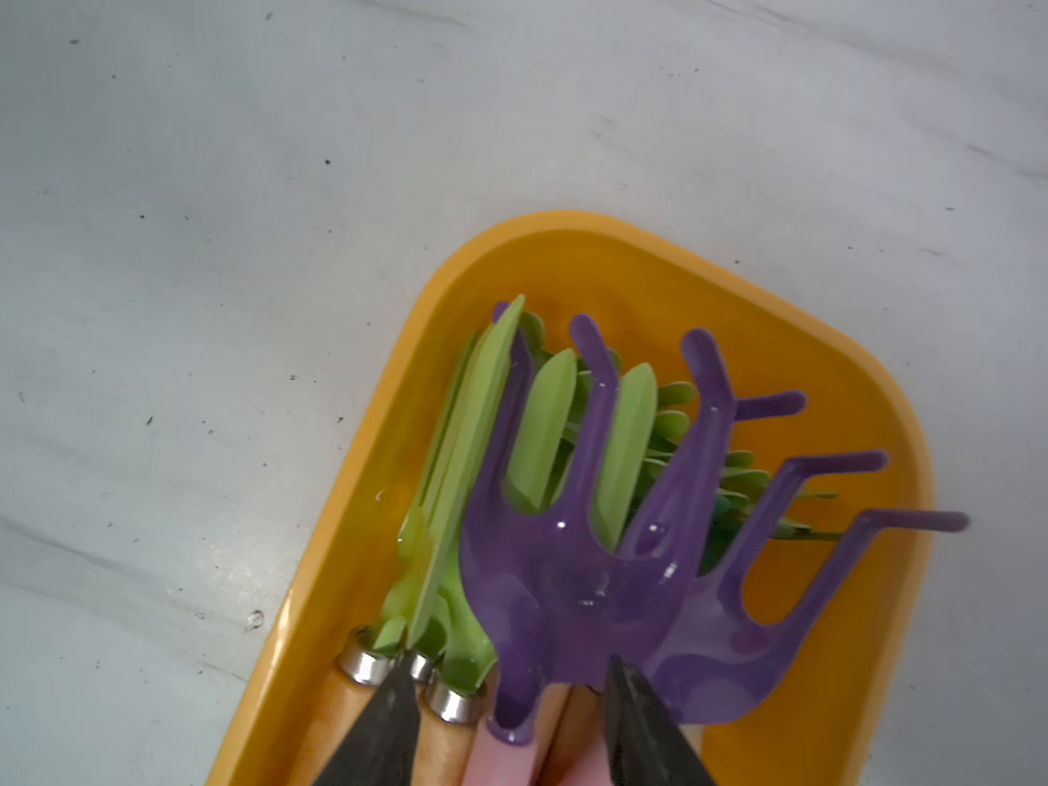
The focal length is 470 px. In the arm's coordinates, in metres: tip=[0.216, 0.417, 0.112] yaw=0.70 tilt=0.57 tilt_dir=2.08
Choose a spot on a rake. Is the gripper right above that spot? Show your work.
Rake: at (558, 578)
Spot straight below the gripper: (504, 633)
Offset right in the picture: about 0.014 m
Offset up in the picture: about 0.014 m
Picture right, in the arm's axes = (cos(yaw), sin(yaw)) = (cos(0.70), sin(0.70)) = (0.765, 0.644)
Picture up, in the arm's axes = (-sin(yaw), cos(yaw)) = (-0.644, 0.765)
Move = offset right * picture right + offset up * picture up = 0.014 * (0.765, 0.644) + 0.014 * (-0.644, 0.765) = (0.002, 0.020) m
Target = tip + move = (0.216, 0.417) + (0.002, 0.020) = (0.218, 0.437) m
Length of the move = sqrt(0.002^2 + 0.020^2) = 0.02010 m
Lined up (within 0.02 m)? 0.02010 >= 0.02, so no
